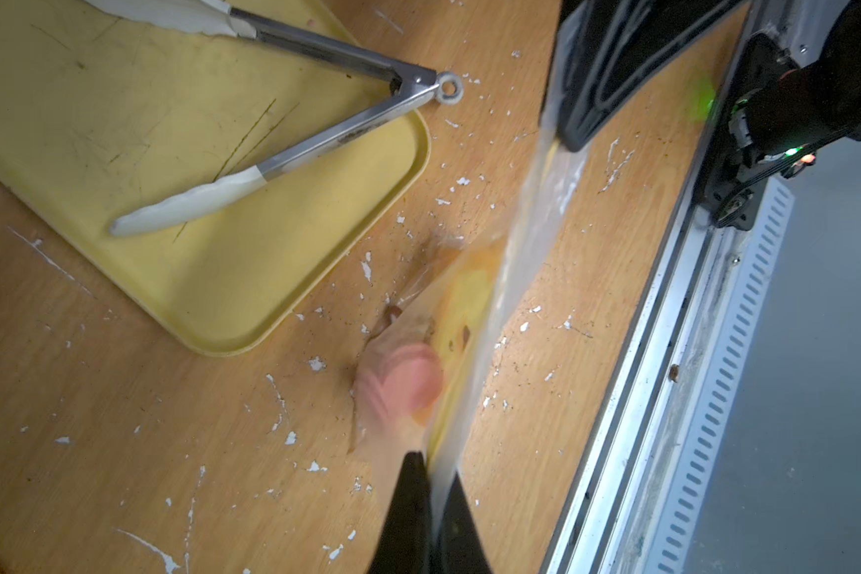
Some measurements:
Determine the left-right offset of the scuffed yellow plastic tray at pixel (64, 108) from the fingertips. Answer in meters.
left by 0.226m
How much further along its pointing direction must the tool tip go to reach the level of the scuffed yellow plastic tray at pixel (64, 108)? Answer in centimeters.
17.2cm
